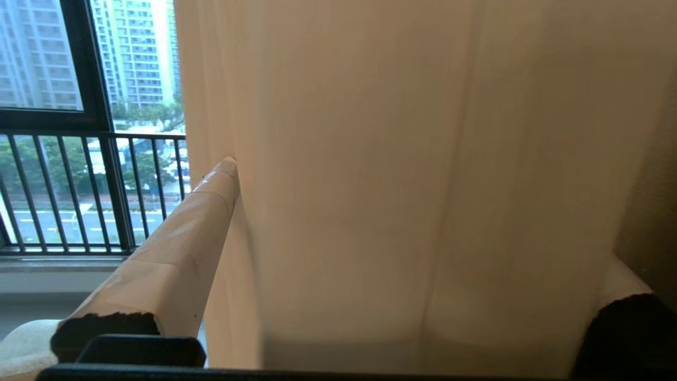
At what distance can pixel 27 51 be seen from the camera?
1.555 m

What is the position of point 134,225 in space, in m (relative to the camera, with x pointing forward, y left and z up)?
(1.977, 1.226, -0.181)

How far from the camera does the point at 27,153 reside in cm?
174.1

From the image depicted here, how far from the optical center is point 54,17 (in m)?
1.526

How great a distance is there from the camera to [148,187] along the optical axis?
1.885 metres

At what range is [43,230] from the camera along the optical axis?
1.929m

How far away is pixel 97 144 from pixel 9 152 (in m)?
0.437

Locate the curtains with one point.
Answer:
[422,157]

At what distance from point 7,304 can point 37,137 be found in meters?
0.995

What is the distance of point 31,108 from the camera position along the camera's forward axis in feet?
5.412

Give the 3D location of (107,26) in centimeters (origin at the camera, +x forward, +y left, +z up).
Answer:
(155.5, 109.6, 78.4)

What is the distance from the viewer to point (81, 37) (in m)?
1.552

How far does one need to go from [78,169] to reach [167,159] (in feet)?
1.566

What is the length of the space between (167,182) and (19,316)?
1097 mm

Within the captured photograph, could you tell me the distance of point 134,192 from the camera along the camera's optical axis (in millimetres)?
1884
